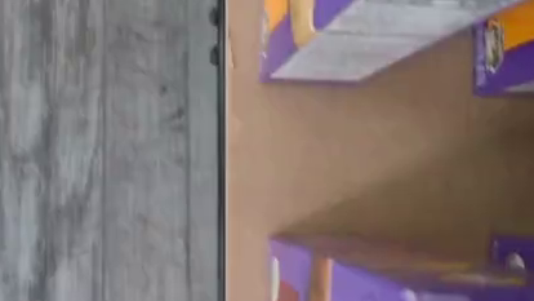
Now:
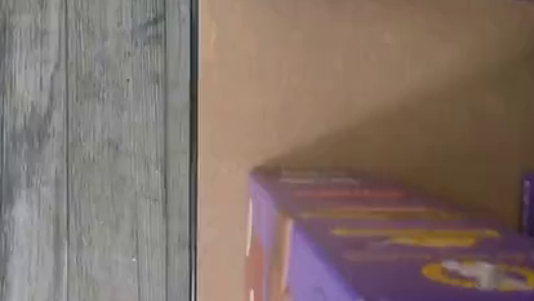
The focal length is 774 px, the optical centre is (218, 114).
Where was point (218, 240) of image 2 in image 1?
[244, 296]
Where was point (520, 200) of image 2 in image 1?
[489, 258]
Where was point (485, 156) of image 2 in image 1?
[459, 222]
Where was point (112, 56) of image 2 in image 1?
[143, 143]
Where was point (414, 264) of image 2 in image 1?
[432, 276]
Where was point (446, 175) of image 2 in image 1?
[429, 238]
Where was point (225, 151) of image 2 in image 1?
[248, 220]
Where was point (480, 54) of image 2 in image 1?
[451, 140]
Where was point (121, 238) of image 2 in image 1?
out of view
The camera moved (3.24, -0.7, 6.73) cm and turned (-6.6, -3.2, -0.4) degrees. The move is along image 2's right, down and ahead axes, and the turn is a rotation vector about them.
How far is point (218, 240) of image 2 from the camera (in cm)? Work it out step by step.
Same point in image 1: (244, 296)
Lens distortion: small
Corrected for the turn = (244, 296) rotated by (6.6, 3.2, 0.4) degrees = (286, 205)
Disparity in x = 286 - 218 = 68 px
Pixels from centre = 286 - 218 = 68 px
Depth = (focal length * move right - pixels from centre * move ahead) / disparity = (774 * 3.24 - 68 * 6.73) / 68 = (2507.76 - 457.64) / 68 = 2050.12 / 68 = 30.1 cm
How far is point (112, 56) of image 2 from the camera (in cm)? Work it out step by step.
Same point in image 1: (143, 143)
Lens distortion: small
Corrected for the turn = (143, 143) rotated by (6.6, 3.2, 0.4) degrees = (186, 53)
Disparity in x = 186 - 112 = 74 px
Pixels from centre = 186 - 218 = -32 px
Depth = (focal length * move right - pixels from centre * move ahead) / disparity = (774 * 3.24 - (-32) * 6.73) / 74 = (2507.76 - (-215.36)) / 74 = 2723.12 / 74 = 36.8 cm
